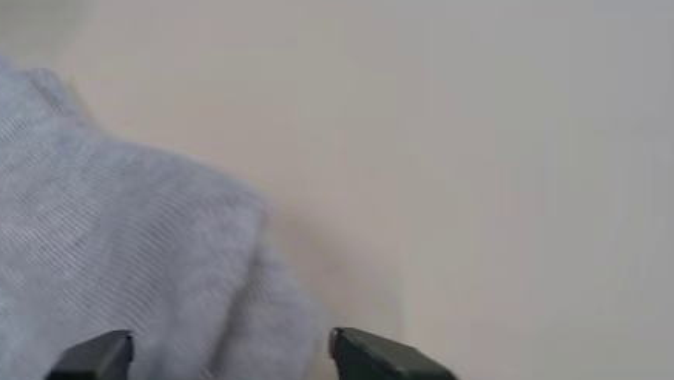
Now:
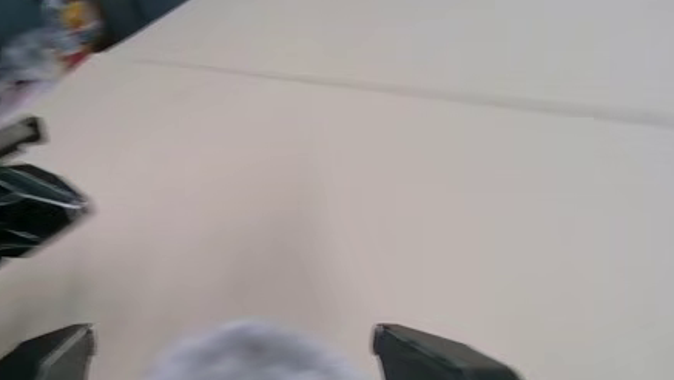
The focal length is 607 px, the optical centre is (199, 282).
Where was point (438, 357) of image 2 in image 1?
on the gripper
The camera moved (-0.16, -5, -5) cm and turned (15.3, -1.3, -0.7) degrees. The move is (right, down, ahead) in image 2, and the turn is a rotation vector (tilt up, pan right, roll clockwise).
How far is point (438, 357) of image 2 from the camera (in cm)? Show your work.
In image 1: it moves with the camera, so can't triangulate
Depth by eye ≈ 8.0 cm
